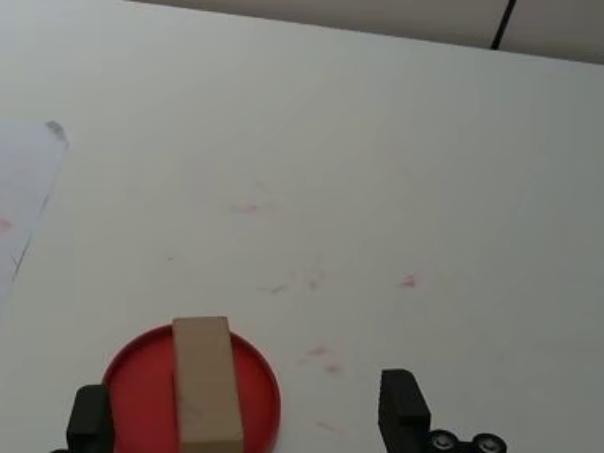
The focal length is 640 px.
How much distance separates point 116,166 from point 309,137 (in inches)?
4.16

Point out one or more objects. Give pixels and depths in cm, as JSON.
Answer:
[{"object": "stamp", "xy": [202, 396], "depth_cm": 19.5}]

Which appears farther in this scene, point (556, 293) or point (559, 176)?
point (559, 176)

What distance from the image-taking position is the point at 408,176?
34.4 centimetres

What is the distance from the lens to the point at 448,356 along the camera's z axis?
270 millimetres

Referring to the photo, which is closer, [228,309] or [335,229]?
[228,309]

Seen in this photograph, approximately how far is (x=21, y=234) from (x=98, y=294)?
5.0 cm

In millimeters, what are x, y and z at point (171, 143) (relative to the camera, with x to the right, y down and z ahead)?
(-70, -44, 335)

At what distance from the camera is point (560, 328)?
28.9 cm

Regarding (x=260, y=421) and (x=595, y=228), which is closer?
(x=260, y=421)

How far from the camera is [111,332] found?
0.25 m

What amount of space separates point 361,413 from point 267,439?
0.04 metres

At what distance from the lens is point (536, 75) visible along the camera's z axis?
0.42 metres

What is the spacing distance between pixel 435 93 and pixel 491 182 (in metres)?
0.07

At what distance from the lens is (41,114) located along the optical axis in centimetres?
33.5

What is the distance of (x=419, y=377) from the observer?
26.0 cm

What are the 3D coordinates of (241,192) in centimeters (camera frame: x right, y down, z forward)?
(-3.1, -1.7, 31.9)

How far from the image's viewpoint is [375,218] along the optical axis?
0.32 m
